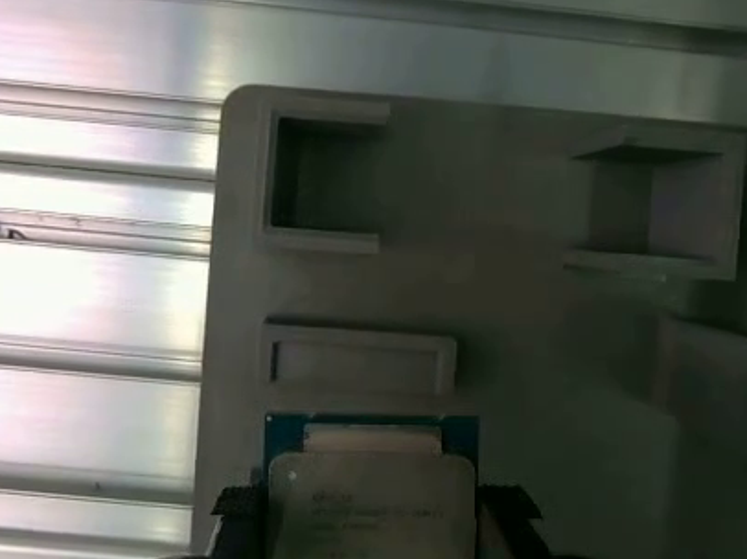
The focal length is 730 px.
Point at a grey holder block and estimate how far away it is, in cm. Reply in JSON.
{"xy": [668, 182], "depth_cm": 21.3}
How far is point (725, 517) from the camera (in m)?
0.229
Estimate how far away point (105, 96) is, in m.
0.227
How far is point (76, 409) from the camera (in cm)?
22.9
